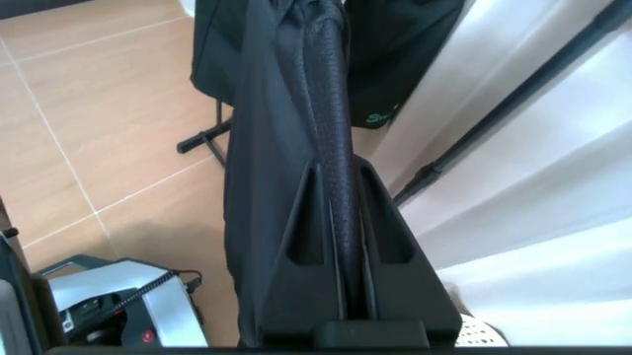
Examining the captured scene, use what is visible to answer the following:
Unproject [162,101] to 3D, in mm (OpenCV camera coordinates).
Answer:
(-653, -334, 1363)

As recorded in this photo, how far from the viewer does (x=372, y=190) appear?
11.2 centimetres

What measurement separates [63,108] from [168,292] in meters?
0.91

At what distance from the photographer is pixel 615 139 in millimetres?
490

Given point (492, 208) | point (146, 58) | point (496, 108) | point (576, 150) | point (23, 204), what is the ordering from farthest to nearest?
1. point (146, 58)
2. point (23, 204)
3. point (492, 208)
4. point (576, 150)
5. point (496, 108)

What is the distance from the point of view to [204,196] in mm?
1237

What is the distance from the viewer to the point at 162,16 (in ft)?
5.16

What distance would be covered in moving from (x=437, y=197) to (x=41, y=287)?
0.88 metres

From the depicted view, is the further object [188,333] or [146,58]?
[146,58]

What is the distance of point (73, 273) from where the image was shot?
33.78 inches

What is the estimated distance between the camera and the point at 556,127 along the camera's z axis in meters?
0.55

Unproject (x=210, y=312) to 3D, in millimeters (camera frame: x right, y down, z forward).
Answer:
(-354, 460, 1085)

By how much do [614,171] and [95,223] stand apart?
1402mm

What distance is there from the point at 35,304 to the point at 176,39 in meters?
1.48

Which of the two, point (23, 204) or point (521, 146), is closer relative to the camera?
point (521, 146)

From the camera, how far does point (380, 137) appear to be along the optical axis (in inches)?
38.40

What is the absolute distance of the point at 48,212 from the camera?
107.6 cm

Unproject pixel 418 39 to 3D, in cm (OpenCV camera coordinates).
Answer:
(19.4, -25.9, 58.9)

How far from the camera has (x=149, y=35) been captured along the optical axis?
4.897ft

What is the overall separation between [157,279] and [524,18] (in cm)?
99.3

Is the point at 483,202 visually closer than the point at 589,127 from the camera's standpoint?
No

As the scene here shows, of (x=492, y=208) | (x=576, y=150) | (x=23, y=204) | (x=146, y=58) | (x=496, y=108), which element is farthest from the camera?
(x=146, y=58)

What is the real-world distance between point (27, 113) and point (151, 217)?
2.075 feet
